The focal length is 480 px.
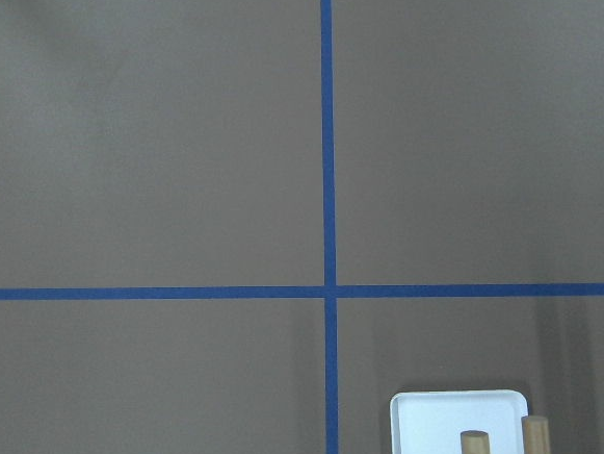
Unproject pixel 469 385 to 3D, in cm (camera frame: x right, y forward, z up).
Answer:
(13.5, 39.0, -12.8)

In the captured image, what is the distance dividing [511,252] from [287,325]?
0.198 metres

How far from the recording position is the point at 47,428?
1.352ft

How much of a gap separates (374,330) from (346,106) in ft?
0.649

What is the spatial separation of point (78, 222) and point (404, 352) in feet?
1.012

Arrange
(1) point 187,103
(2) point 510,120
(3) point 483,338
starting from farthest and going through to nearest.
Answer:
(1) point 187,103 → (2) point 510,120 → (3) point 483,338

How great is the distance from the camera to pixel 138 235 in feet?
1.417

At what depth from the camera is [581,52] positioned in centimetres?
42.4

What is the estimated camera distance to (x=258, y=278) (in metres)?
0.417

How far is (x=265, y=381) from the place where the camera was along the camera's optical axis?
15.88 inches

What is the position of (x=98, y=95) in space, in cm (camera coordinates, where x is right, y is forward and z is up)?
(-19.2, 45.6, 12.4)

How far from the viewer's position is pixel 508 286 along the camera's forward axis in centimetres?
39.9

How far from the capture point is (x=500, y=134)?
419mm

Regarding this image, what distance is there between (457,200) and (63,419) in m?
0.383

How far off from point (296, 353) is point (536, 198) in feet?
0.791

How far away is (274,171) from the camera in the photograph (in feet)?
1.413

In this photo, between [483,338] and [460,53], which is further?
[460,53]

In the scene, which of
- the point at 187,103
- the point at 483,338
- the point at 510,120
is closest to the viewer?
the point at 483,338

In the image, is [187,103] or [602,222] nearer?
[602,222]

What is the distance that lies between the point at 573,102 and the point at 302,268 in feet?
0.907

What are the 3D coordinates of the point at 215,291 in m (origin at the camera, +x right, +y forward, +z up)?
(-0.074, 0.419, -0.055)

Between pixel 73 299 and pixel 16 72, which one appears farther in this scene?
pixel 16 72

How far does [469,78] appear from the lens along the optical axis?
42.9 cm
